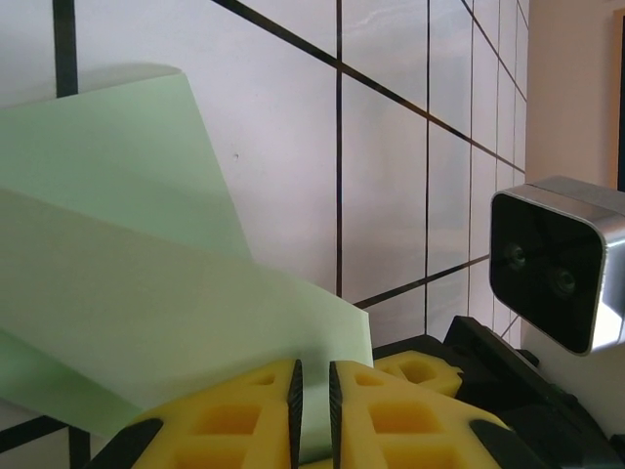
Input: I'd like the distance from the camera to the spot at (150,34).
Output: Approximately 8.9 centimetres
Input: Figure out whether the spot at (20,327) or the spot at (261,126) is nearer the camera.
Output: The spot at (20,327)
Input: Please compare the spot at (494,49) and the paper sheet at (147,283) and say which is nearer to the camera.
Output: The paper sheet at (147,283)
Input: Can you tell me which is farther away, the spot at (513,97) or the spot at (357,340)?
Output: The spot at (513,97)
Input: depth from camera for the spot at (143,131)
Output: Approximately 8.8 centimetres
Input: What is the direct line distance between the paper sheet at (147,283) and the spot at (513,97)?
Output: Approximately 50.5 centimetres
